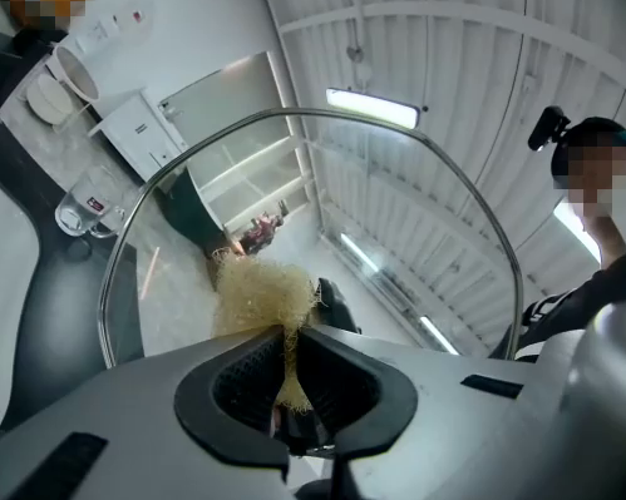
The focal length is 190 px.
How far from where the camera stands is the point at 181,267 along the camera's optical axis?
191.3 cm

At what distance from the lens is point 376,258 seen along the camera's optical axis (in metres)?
4.212

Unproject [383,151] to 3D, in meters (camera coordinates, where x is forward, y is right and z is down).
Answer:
(2.255, 0.946, -1.272)

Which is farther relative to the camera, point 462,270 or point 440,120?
point 462,270

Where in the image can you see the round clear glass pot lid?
[383,202]

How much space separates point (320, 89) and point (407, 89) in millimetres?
1425

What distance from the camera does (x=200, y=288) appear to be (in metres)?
2.087

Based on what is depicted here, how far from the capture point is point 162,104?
4.994 feet

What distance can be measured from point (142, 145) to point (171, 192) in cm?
79.6

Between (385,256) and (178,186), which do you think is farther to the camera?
(385,256)

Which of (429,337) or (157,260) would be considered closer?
(157,260)

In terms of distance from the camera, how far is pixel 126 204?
53.54 inches

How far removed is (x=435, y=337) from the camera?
3.274m

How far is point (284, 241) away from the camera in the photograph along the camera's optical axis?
5088 millimetres

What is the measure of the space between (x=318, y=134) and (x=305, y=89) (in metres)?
0.853

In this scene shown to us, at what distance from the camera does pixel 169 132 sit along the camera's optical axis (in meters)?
1.541

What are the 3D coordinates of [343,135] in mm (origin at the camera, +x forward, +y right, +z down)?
(2671, 508, -1766)

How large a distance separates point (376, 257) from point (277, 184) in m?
2.681
